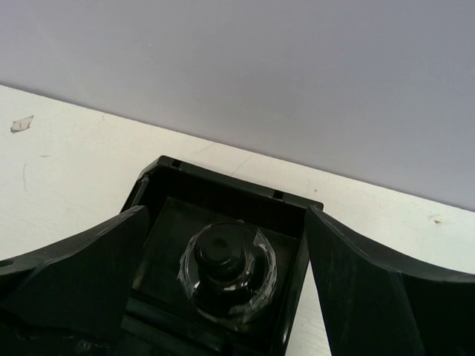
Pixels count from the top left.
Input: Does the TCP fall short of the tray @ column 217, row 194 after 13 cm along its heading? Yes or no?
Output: No.
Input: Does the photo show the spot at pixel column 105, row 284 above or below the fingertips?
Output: Below.
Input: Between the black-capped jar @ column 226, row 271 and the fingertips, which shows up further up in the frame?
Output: The fingertips.
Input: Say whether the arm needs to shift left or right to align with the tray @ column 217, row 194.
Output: left
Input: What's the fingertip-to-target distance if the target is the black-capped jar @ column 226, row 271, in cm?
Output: 2.8
